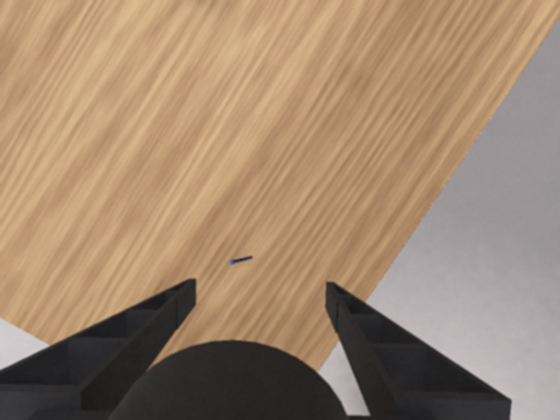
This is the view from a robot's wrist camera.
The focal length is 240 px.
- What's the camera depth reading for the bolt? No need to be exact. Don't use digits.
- Twenty-eight centimetres.
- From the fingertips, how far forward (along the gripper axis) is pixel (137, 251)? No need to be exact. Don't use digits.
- Eleven centimetres.
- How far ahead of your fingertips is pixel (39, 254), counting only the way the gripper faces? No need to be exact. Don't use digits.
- Eleven centimetres.
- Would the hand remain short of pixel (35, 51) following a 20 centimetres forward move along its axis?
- Nope.
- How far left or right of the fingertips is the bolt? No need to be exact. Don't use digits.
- Three centimetres left.
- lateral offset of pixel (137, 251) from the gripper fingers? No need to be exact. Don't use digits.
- Fifteen centimetres left.
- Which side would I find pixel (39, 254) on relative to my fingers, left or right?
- Left.
